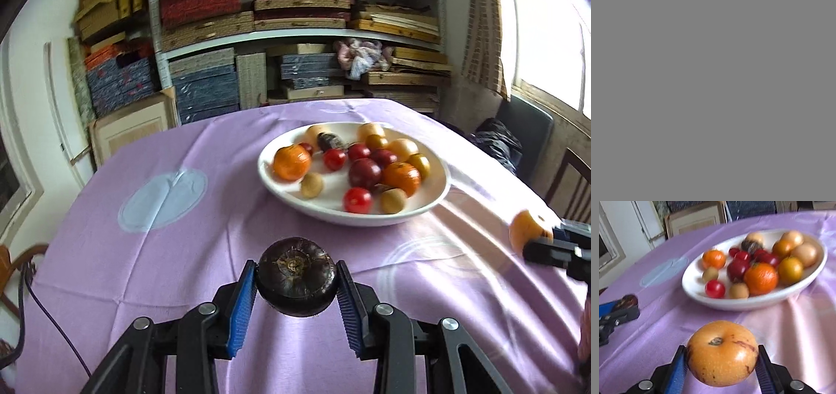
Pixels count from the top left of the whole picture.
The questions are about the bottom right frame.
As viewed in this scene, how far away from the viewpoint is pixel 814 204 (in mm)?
1052

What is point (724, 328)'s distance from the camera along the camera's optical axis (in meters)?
0.113

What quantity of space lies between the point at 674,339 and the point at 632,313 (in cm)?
7.5

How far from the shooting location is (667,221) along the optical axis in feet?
5.337

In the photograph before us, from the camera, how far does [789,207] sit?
1211 millimetres

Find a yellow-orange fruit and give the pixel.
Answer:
[723,353]

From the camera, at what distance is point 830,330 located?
0.181m

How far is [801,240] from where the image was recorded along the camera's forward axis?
322 mm

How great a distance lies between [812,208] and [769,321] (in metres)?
1.274

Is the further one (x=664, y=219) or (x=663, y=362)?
(x=664, y=219)

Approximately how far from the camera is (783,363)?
17.5 cm

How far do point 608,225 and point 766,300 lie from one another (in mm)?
1580

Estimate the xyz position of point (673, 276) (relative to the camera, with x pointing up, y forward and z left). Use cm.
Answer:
(5.3, 45.8, 11.2)

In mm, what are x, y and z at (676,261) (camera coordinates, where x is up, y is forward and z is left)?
(110, 547, 127)

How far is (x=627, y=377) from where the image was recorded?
0.229m

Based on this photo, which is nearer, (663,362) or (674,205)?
(663,362)

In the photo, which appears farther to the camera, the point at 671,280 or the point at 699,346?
the point at 671,280

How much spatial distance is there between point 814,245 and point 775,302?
150 millimetres
